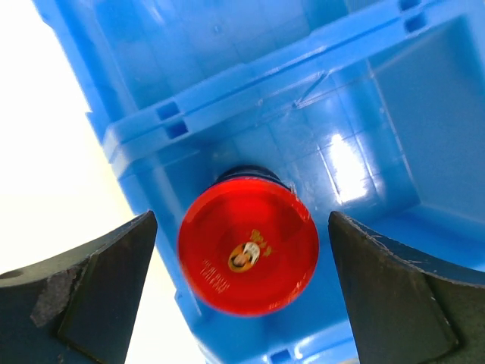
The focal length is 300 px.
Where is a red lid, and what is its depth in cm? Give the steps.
Location: (248, 236)
Edge pixels: (178, 246), (317, 246)
Span in pixels = 317 - 178 = 139 px
Actual span ≈ 6.4 cm
Depth = focal length * actual span / span in pixels = 300 * 6.4 / 139 = 13.8 cm
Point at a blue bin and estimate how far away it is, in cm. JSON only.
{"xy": [354, 98], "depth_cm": 25.8}
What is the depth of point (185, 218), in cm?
13.6
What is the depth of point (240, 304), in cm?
13.7
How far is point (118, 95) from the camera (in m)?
0.24
